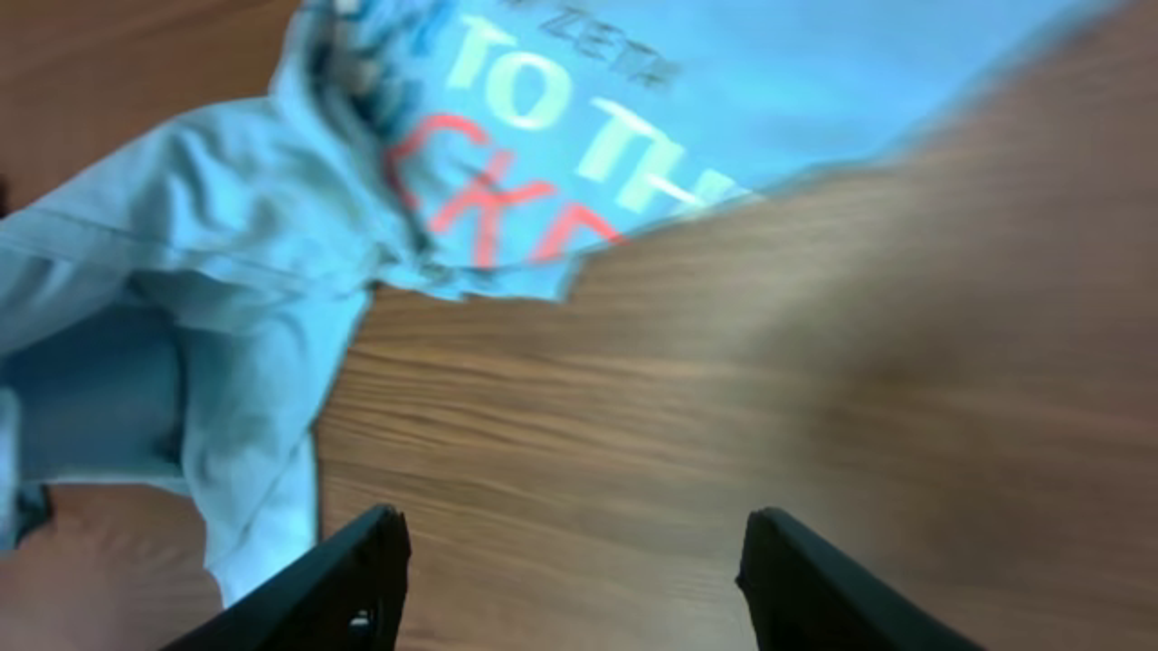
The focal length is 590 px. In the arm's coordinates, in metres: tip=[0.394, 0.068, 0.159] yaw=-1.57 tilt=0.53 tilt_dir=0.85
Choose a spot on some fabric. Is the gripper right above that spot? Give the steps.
Fabric: pixel (480, 136)
Spot straight below the gripper: (737, 374)
Error right in the picture ≈ -0.123 m
Error up in the picture ≈ 0.108 m
Picture right, in the arm's axes = (cos(yaw), sin(yaw)) = (cos(-1.57), sin(-1.57)) = (0.001, -1.000)
Picture up, in the arm's axes = (-sin(yaw), cos(yaw)) = (1.000, 0.001)
Move = error right * picture right + error up * picture up = -0.123 * (0.001, -1.000) + 0.108 * (1.000, 0.001) = (0.108, 0.123) m
Goal = tip + move = (0.394, 0.068) + (0.108, 0.123) = (0.502, 0.191) m
Distance to move = sqrt(0.108^2 + 0.123^2) = 0.164 m
Lined up (within 0.02 m)? 0.164 >= 0.02, so no
